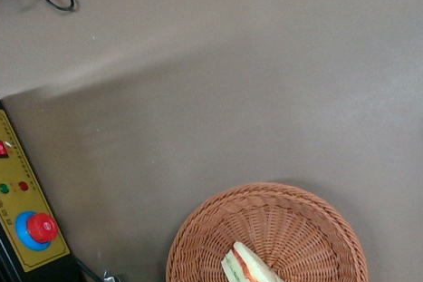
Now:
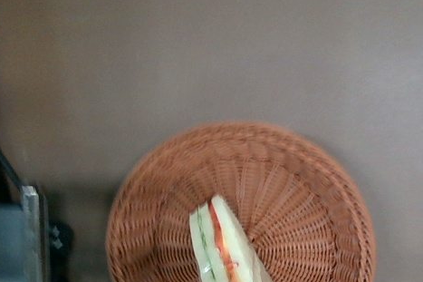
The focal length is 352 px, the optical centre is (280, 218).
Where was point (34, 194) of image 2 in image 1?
[111, 278]
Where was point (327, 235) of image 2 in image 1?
[325, 245]
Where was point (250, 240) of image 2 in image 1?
[270, 266]
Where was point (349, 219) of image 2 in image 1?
[335, 230]
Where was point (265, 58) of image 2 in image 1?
[241, 134]
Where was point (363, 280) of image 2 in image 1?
[360, 271]
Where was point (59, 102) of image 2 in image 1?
[107, 209]
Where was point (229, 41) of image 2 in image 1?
[213, 131]
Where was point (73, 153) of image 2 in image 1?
[126, 242]
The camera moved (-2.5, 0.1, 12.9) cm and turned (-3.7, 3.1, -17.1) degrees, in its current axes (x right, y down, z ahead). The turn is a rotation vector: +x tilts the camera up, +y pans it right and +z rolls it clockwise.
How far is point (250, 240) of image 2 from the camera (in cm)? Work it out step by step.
In image 1: (270, 266)
Lens distortion: small
With the camera's turn undone = (270, 266) rotated by (3.7, -3.1, 17.1) degrees = (241, 236)
Shift in x = 241 − 250 = -9 px, too small to triangulate
Depth by eye ≈ 41.5 cm
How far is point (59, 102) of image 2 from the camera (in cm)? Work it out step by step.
In image 1: (107, 209)
Lens distortion: small
With the camera's turn undone = (107, 209) rotated by (3.7, -3.1, 17.1) degrees = (96, 131)
Shift in x = 96 − 59 = 37 px
Pixels from centre = 96 − 280 = -184 px
Depth = (focal length × move right − pixels from centre × move ahead) ÷ shift = (352 × (-2.5) − (-184) × 12.9) ÷ 37 = (-880 − (-2373.6)) ÷ 37 = 1493.6 ÷ 37 = 40.4 cm
